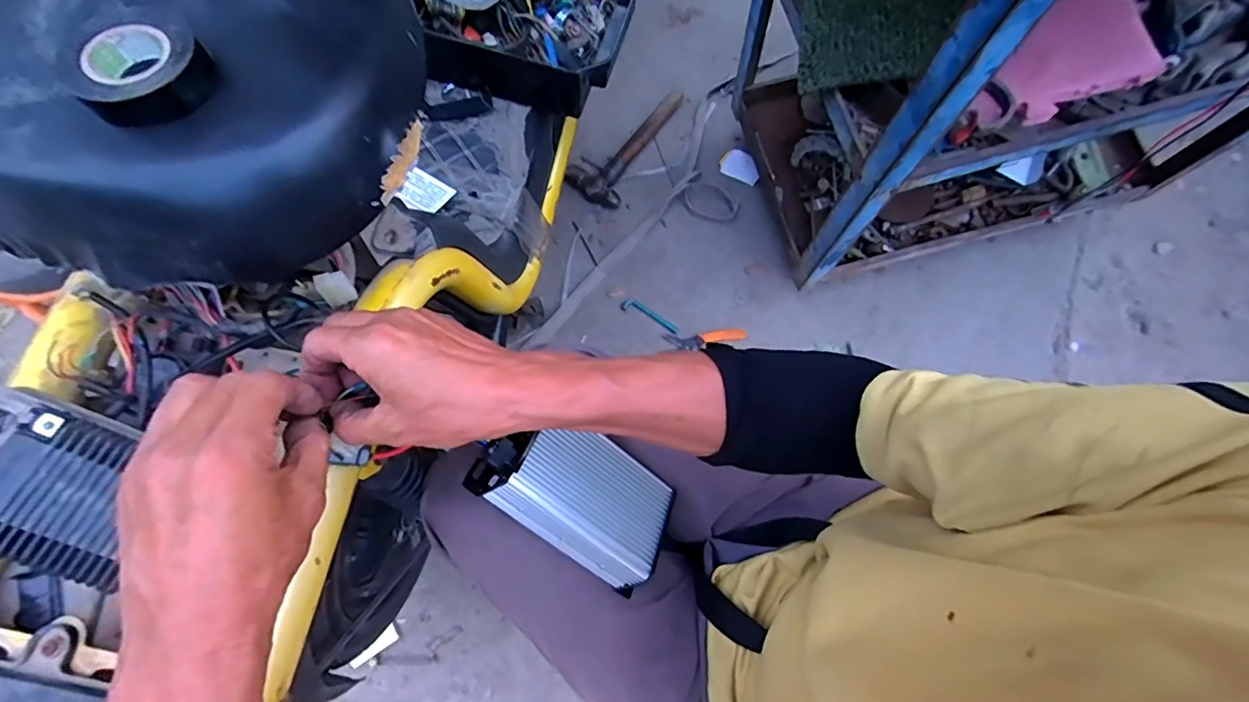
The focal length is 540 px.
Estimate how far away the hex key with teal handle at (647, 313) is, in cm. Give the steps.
Edge pixels: (621, 302), (679, 330)
True span ≈ 12.0 cm
Span in pixels = sqrt((679 - 621)^2 + (330 - 302)^2) = 64 px
Depth = focal length * true span / span in pixels = 540 * 12.0 / 64 = 101.2 cm
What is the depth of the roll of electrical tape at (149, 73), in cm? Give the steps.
Edge pixels: (60, 66), (217, 67)
True span ≈ 7.8 cm
Span in pixels = sqrt((217 - 60)^2 + (67 - 66)^2) = 157 px
Depth = focal length * true span / span in pixels = 540 * 7.8 / 157 = 26.8 cm
